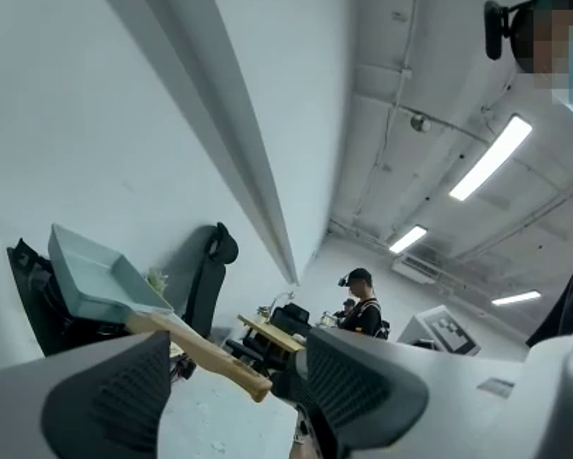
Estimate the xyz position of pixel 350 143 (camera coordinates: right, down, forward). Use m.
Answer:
(0.858, -1.105, 2.694)

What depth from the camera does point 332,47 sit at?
41.79 inches

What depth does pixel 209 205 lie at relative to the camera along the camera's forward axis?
89.9 cm

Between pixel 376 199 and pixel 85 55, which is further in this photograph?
pixel 376 199

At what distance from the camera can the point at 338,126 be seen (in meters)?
1.89

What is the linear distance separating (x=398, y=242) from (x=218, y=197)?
139.97 inches

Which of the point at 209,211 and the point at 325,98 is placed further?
the point at 325,98

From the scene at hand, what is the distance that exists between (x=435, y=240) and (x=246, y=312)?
3.59m

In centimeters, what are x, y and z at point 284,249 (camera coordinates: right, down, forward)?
(-2.0, 21.5, 232.3)

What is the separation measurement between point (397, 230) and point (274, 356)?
3324 millimetres

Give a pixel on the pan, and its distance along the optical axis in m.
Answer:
(95, 276), 0.258 m

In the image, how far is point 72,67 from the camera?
0.761 ft

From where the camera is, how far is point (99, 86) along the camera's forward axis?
30.6 centimetres

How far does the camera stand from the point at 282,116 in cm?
86.0

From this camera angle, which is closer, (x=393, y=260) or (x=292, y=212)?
(x=292, y=212)

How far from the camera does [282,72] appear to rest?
0.72 meters

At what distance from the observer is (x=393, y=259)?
188.75 inches

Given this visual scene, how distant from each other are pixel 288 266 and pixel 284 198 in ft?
6.29
